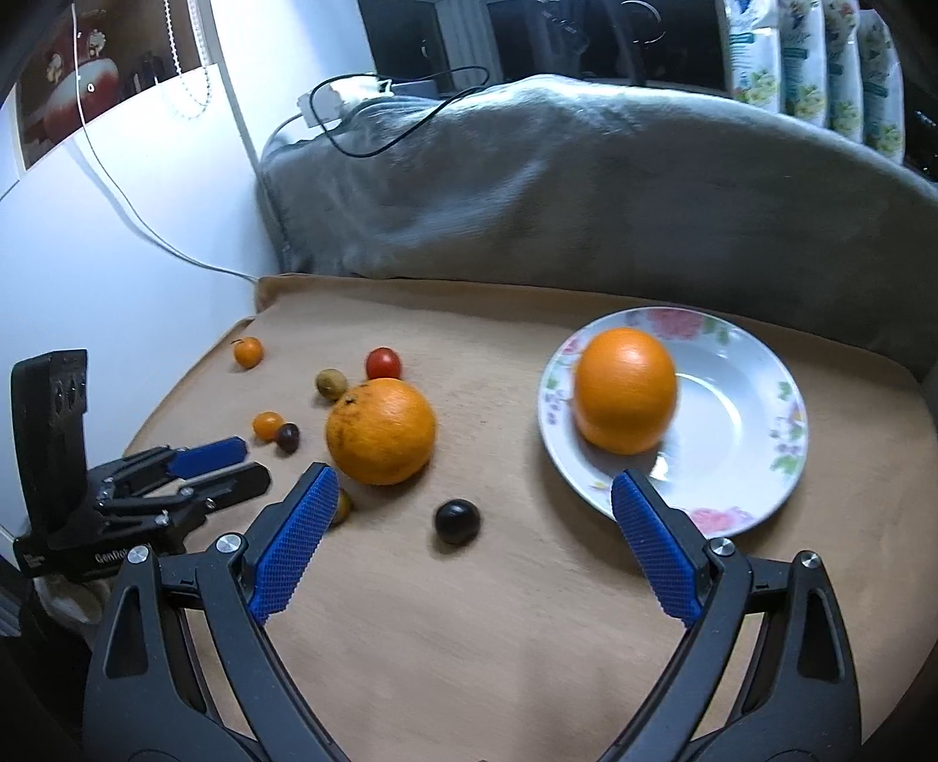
the flowered plate depth: 19.1cm
the lone dark grape - width: 2.6cm
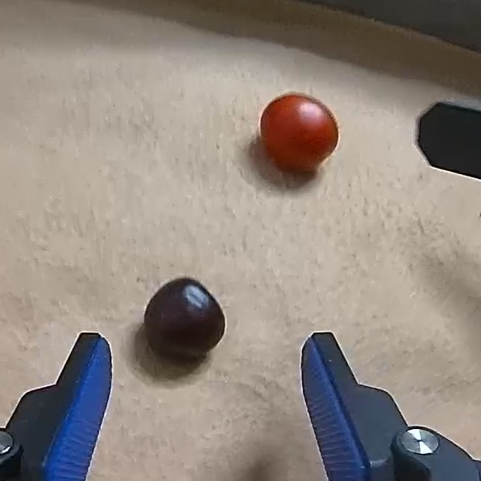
the small dark purple fruit depth: 14.1cm
the red tomato - width: 3.3cm
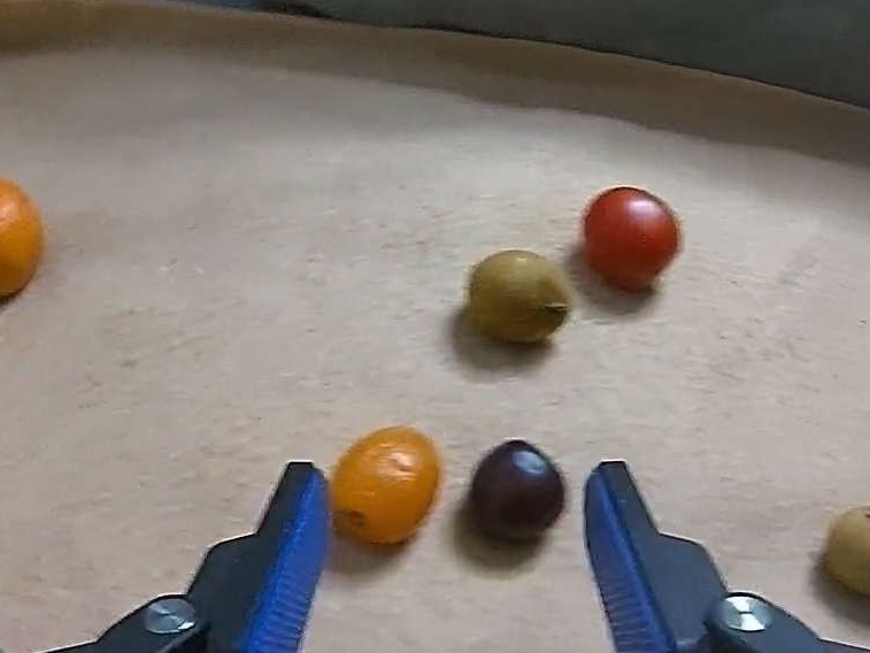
the tan blanket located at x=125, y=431 depth: 15.9cm
